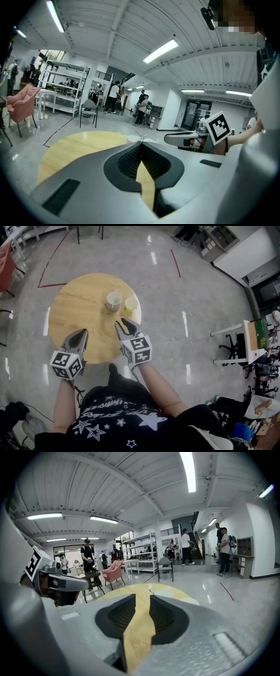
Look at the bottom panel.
> Does the camera see the pink armchair seen at 112,572 from a shorter distance than point 159,527?
yes
> Could you estimate how far point 118,582 is from the camera, in cm? Use a full sentence.
Point 118,582 appears at a camera distance of 260 cm.
> If I drew a straight line from point 179,567 to the pink armchair seen at 112,572, how long would it be, in cm? Use a full sentence.
Taking depth into account, point 179,567 and the pink armchair seen at 112,572 are 298 cm apart.
> Which has more distance from the camera: point 104,598 or point 143,507? Use a full sentence.
When point 143,507 and point 104,598 are compared by camera distance, the farther is point 143,507.
> what depth is point 147,585 at
In cm, please. Use a full sentence.
Point 147,585 has a depth from the camera of 56 cm.
> Point 179,567 or point 131,591, which one's closer? Use a full sentence.
Depth-wise, of point 131,591 and point 179,567, the nearer is point 131,591.
